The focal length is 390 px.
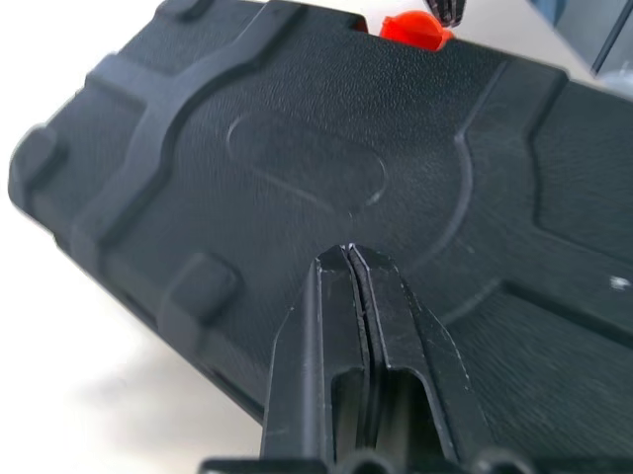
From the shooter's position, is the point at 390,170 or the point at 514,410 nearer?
the point at 514,410

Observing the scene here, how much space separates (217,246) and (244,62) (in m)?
0.07

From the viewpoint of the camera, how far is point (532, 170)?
0.11 m

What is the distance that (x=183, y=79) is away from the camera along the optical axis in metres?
0.15

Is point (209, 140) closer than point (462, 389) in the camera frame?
No

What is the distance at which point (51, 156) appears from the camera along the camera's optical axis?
0.15 meters

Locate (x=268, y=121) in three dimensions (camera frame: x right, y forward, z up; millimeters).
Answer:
(-16, 133, 39)

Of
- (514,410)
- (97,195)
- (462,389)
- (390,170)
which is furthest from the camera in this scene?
(97,195)

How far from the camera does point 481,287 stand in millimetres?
96

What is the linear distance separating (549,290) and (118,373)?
0.17 meters

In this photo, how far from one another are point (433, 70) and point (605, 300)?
8.5cm

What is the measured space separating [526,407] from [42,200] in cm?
16.6

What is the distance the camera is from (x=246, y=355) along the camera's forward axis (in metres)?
0.10

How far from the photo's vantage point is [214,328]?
10.5 cm

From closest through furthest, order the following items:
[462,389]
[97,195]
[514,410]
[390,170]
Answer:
[462,389]
[514,410]
[390,170]
[97,195]

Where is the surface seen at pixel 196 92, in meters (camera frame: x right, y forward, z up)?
(-0.045, 0.145, 0.054)

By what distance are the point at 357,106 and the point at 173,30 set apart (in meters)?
0.10

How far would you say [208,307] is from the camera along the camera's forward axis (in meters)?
0.11

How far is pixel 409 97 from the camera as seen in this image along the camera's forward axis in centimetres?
12.6

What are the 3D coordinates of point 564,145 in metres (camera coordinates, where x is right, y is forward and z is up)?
(0.070, 0.110, 0.026)

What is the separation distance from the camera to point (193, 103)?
0.14 m

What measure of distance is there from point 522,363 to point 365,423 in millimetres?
48

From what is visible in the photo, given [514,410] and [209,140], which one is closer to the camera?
[514,410]
